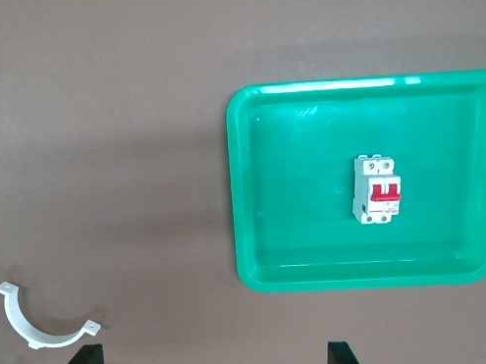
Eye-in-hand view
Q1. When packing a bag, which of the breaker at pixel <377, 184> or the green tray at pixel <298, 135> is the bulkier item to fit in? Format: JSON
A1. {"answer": "the green tray"}

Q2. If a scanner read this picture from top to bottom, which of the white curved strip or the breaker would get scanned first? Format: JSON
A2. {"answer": "the breaker"}

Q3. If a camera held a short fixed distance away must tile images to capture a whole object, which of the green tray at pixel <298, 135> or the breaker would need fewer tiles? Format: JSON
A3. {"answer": "the breaker"}

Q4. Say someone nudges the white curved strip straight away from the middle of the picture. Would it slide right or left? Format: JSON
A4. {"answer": "left"}

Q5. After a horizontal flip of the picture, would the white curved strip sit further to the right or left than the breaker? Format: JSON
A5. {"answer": "right"}

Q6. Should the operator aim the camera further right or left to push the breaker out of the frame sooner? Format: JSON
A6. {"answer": "left"}

